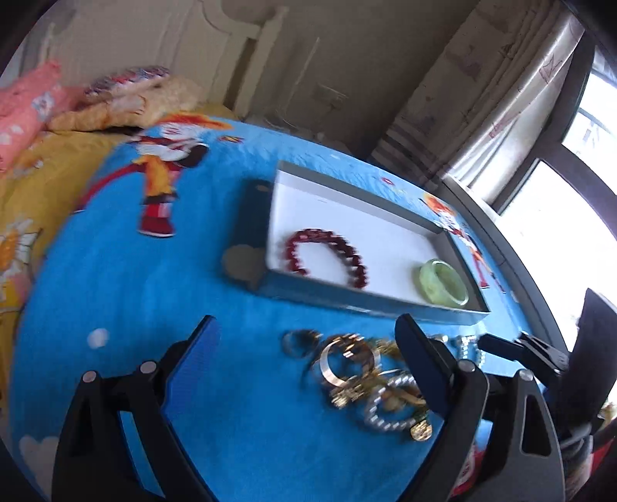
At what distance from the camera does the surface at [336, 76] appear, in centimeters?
90.0

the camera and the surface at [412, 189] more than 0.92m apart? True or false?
false

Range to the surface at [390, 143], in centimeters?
90.6

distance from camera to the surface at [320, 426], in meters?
0.125

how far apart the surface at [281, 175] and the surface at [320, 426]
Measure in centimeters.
26.5

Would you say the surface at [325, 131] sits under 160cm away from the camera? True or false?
true

